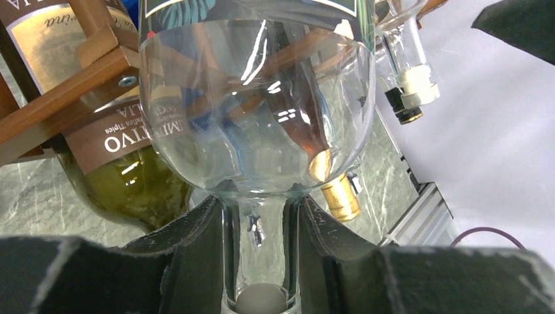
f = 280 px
the surface at (167, 221) camera depth (inches): 7
range the surface at (455, 179) to the surface at (415, 59) (inches): 16
camera distance the surface at (415, 59) minus the surface at (130, 52) (inches): 6
the surface at (120, 54)–the surface at (137, 223) distance (inches): 4
depth at the surface at (120, 54) (inches): 4
lens-to-surface at (455, 179) distance (inches): 22
